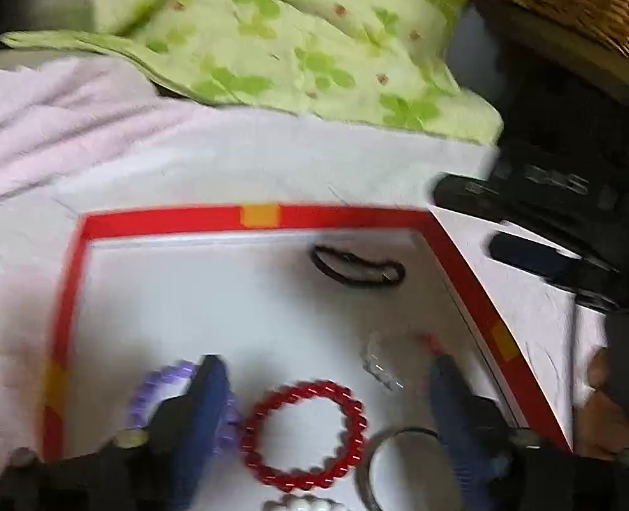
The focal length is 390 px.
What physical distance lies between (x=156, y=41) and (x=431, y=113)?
1.523ft

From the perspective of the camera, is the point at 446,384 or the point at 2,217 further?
the point at 2,217

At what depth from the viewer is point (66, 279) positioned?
0.19m

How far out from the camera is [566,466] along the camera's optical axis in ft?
0.20

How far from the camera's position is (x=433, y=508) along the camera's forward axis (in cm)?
16.3

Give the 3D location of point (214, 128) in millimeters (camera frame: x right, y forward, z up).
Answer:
(-115, 422, 145)

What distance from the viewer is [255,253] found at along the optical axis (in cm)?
26.9

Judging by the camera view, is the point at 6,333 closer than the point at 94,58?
Yes

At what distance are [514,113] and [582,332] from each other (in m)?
0.84

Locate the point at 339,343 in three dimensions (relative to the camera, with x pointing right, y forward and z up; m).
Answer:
(0.015, 0.229, -0.052)

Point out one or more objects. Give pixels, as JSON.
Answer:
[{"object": "silver bangle", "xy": [411, 481]}, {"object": "red bead bracelet", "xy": [304, 432]}, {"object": "purple bead bracelet", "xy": [147, 395]}, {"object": "black hair tie", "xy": [357, 265]}]

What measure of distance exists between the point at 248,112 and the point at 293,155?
114 millimetres

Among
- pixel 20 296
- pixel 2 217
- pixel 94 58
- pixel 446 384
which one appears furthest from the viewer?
pixel 94 58

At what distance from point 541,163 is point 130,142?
1.240ft

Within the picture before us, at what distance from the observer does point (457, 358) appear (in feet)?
0.78

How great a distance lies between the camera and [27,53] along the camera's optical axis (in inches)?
14.73

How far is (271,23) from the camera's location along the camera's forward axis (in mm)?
557

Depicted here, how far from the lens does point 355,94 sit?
55.5cm
